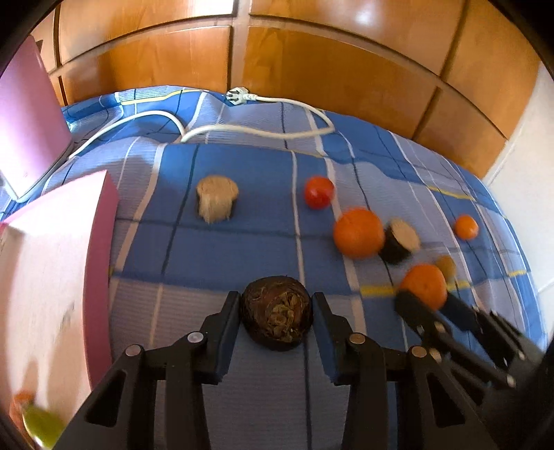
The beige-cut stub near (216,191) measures 1 inch across.
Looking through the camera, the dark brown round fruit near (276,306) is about 4 inches away.
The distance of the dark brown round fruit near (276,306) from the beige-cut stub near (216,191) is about 4 inches.
